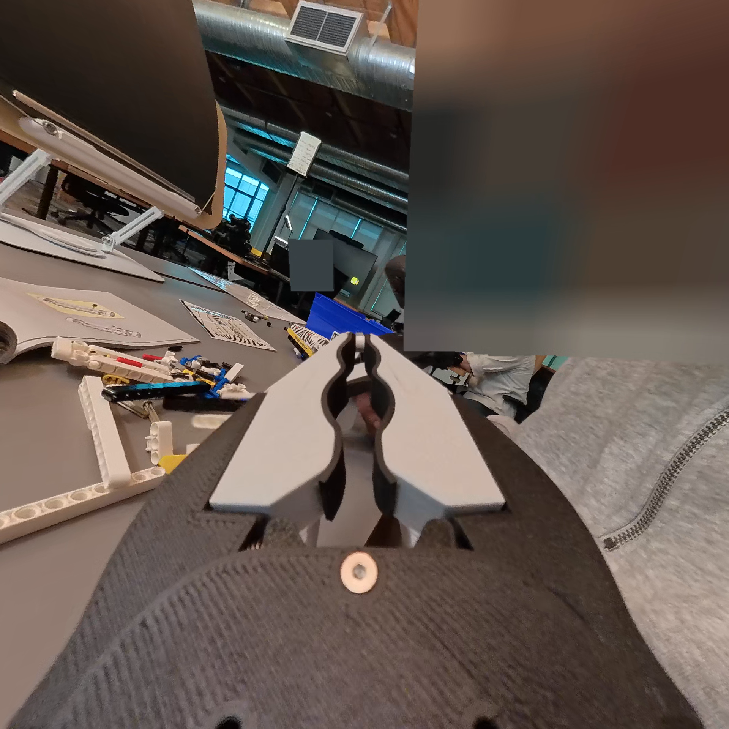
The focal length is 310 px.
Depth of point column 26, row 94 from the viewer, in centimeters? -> 31.5
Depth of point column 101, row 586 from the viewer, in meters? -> 0.052
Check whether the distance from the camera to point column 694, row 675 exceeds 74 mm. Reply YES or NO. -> YES.
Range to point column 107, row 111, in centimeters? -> 38.3
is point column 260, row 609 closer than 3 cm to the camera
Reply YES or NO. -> NO.
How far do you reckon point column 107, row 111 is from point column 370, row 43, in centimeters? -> 326.2
